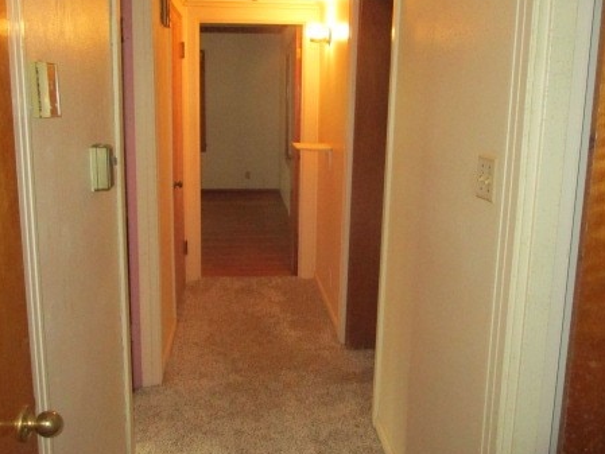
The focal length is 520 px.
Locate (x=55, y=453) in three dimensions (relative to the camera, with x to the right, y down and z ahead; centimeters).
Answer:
(-54, 50, 116)

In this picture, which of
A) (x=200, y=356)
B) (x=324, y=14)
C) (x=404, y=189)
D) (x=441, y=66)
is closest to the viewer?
(x=441, y=66)

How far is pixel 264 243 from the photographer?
17.7 ft

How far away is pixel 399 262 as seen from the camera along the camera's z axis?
2053mm

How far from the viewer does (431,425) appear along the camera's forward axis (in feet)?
5.70

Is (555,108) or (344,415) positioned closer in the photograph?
(555,108)

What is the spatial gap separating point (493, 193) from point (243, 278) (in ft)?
10.6

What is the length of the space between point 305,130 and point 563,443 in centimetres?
312

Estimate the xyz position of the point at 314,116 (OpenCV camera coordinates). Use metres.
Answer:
(0.09, -0.87, 4.03)

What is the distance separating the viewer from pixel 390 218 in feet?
7.10

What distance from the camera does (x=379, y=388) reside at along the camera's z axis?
2.37 m

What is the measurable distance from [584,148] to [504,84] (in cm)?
23

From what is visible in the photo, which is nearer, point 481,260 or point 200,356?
point 481,260

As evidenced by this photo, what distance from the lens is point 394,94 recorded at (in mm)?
2077

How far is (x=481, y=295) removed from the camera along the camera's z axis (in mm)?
1368

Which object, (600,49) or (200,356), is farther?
(200,356)

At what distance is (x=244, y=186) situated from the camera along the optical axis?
818cm

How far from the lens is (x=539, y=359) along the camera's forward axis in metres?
1.26

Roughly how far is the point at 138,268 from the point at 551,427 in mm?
1867

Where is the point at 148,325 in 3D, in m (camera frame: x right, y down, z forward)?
(-0.76, 0.48, 2.57)

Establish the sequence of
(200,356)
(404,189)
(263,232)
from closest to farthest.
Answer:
(404,189), (200,356), (263,232)

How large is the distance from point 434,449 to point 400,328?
18.4 inches

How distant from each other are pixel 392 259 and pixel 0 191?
5.18 ft
